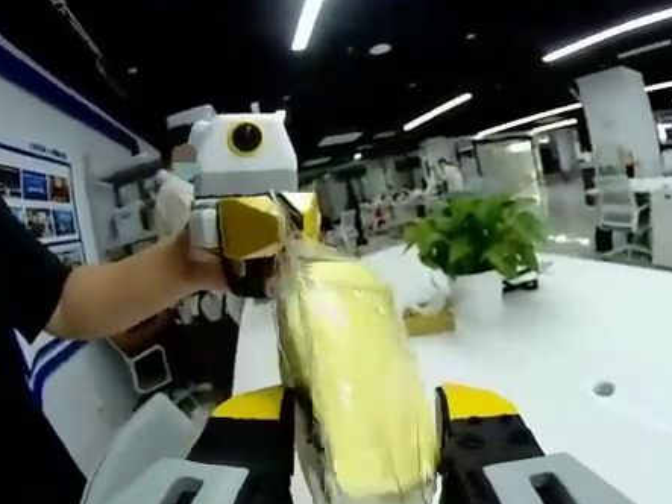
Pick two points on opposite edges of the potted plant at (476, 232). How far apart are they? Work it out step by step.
Actual size ≈ 22.8 cm
Opposite edges: (452, 198), (509, 278)
Size in the image = √((509 − 452)² + (278 − 198)²) = 98 px
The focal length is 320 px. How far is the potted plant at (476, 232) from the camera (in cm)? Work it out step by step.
Distance = focal length × actual size / size in the image = 320 × 22.8 / 98 = 74.4 cm
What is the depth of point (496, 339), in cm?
65.6
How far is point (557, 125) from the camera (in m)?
4.452
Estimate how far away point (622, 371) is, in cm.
39.2
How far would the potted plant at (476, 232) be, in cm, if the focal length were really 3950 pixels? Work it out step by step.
Distance = focal length × actual size / size in the image = 3950 × 22.8 / 98 = 919.0 cm
